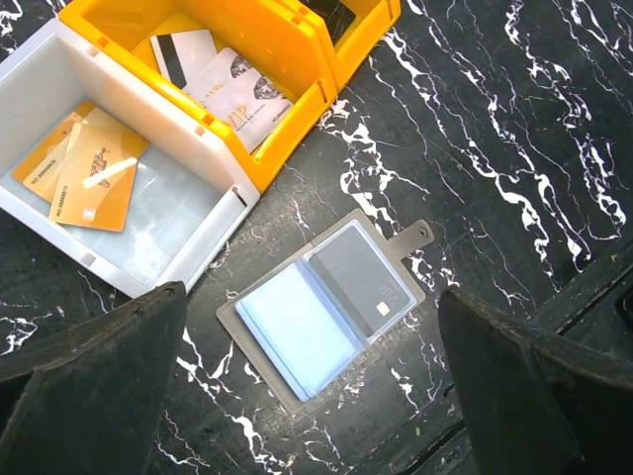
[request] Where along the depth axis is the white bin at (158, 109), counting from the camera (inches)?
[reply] Close to 11.5 in.
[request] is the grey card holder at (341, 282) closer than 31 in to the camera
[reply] Yes
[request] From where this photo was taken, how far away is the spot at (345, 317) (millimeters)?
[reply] It's roughly 359 mm from the lens.
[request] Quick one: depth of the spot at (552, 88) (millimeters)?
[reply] I'd estimate 491 mm.
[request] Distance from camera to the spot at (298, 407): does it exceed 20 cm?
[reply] Yes
